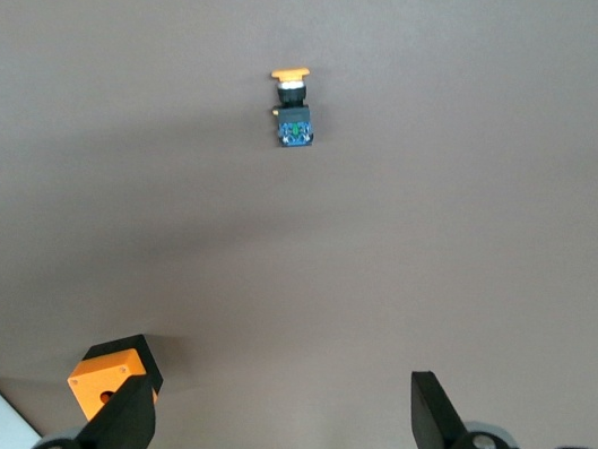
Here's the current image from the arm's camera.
camera-nearest of pixel (72, 414) and the button seen at (292, 109) - The button seen at (292, 109).
the button seen at (292, 109) / pixel (257, 269) distance - 20 cm.
distance camera to pixel (499, 175) - 51 cm.
pixel (592, 247) camera range - 54 cm.
camera-to-pixel (540, 212) distance - 52 cm.
